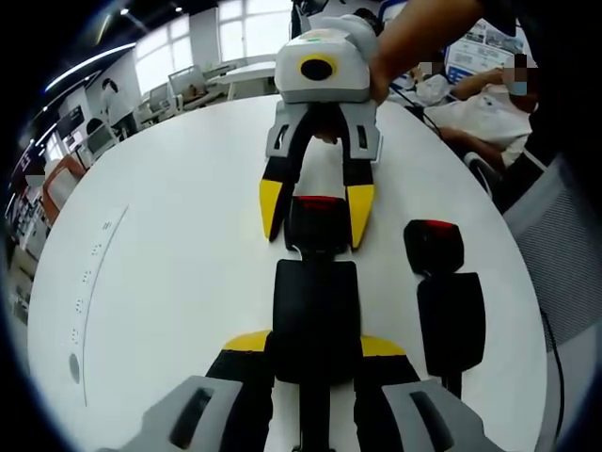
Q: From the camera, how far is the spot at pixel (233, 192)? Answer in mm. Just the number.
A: 200
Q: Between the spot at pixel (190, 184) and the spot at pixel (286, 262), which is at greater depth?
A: spot at pixel (190, 184)
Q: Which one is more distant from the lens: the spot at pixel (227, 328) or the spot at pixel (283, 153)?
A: spot at pixel (283, 153)
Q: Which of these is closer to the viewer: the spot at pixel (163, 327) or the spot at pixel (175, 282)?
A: spot at pixel (163, 327)
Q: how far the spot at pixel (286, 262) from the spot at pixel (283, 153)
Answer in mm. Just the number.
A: 98
